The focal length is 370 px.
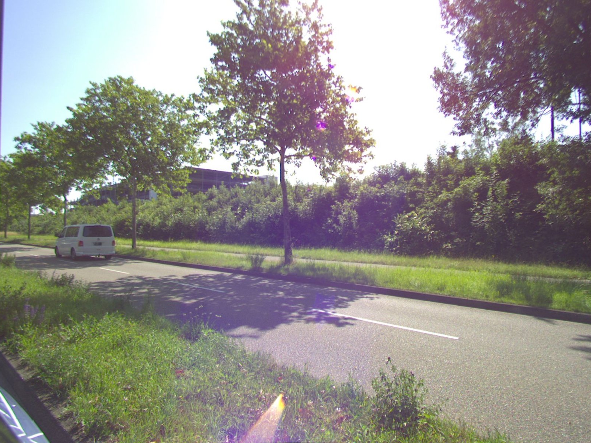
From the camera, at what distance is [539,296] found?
26.2ft

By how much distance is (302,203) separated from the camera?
1308 inches

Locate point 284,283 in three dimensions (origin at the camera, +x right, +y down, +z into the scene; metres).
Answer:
(-0.34, 1.91, 11.65)

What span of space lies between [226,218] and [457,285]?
2956 cm

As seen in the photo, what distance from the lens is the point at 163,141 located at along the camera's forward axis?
26.8 meters

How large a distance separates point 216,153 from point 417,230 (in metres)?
12.8

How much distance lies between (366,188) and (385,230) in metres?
4.21

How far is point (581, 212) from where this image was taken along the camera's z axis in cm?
1719

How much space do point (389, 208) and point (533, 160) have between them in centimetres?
917

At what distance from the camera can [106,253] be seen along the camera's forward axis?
1869 cm

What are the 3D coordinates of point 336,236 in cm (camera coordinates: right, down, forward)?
(295, 105, 2659)

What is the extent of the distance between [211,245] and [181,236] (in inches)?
277

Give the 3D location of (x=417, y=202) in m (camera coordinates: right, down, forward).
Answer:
(8.87, -1.36, 26.75)

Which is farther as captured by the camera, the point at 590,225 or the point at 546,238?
the point at 546,238

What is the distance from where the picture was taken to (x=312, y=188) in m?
30.4

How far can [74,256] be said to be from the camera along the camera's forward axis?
1915 cm

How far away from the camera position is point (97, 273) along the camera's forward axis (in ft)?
45.8

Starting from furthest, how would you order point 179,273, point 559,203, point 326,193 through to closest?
point 326,193 > point 559,203 > point 179,273

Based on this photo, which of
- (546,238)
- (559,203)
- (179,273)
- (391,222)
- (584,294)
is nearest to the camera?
(584,294)

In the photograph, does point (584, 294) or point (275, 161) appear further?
point (275, 161)

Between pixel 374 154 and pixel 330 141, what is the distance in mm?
4538

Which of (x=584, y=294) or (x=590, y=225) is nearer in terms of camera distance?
(x=584, y=294)

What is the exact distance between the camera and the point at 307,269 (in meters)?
13.4
